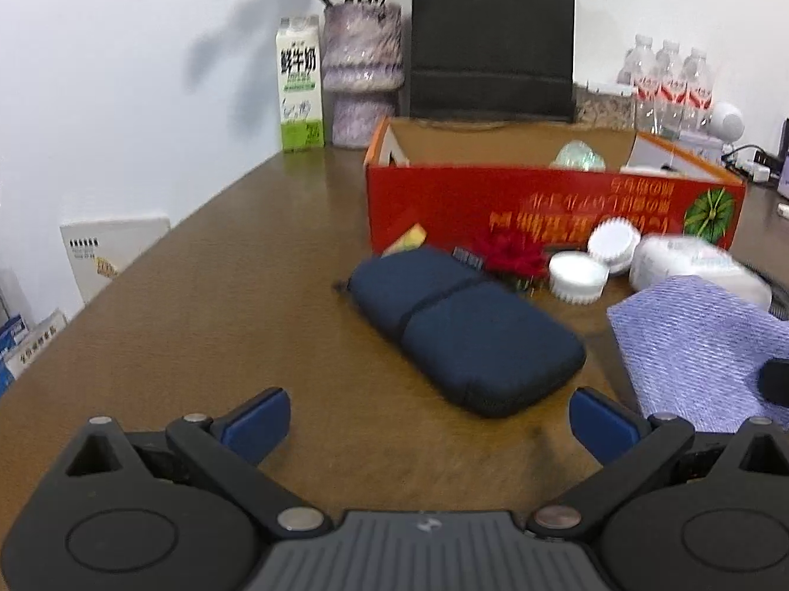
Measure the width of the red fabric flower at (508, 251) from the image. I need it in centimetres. 5.0cm
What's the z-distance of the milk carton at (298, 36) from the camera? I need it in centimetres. About 61.6cm.
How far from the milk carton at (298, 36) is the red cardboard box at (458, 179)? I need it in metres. I get 0.515m.
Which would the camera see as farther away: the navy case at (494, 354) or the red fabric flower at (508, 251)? The red fabric flower is the farther one.
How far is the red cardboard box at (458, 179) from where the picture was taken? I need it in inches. Roughly 11.9in.
